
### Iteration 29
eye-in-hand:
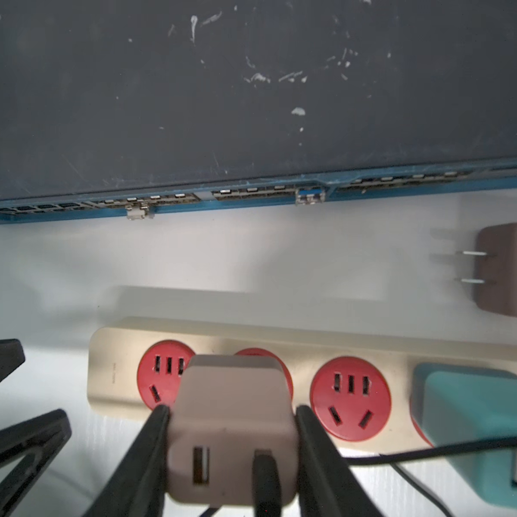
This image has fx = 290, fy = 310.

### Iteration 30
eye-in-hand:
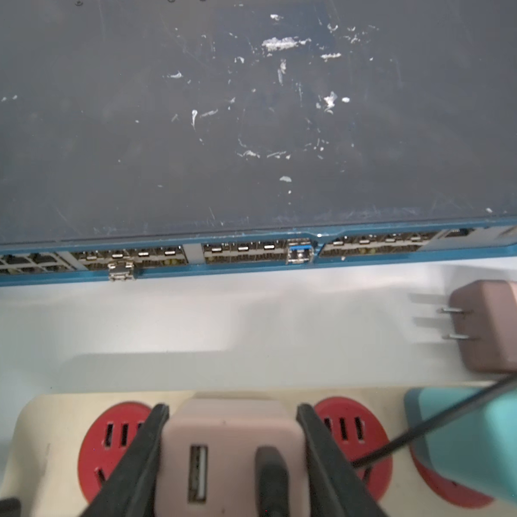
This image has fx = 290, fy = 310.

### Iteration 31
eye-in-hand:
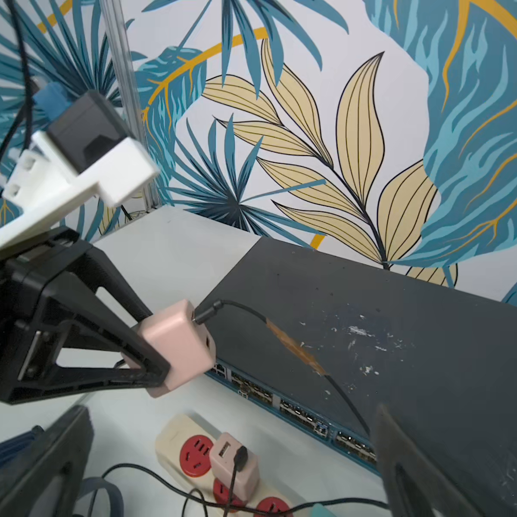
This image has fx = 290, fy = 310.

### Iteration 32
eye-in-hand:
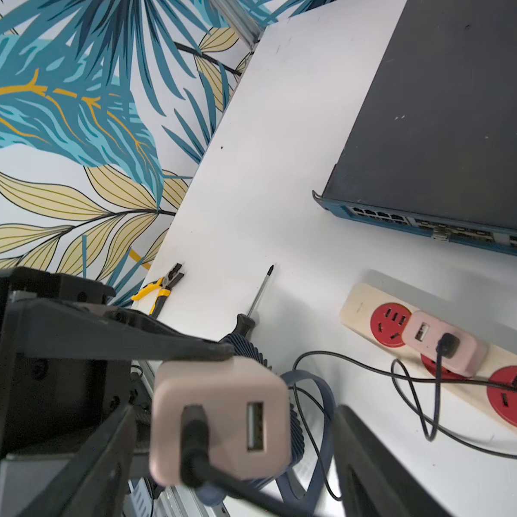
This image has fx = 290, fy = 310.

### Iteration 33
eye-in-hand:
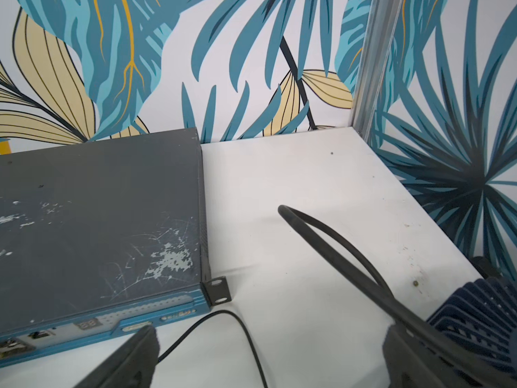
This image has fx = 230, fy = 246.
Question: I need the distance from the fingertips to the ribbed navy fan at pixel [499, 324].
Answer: 16.1 centimeters

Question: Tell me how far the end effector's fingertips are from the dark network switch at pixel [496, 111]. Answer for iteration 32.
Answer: 31.6 centimeters

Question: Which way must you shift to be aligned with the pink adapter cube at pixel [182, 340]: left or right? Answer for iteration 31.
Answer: left

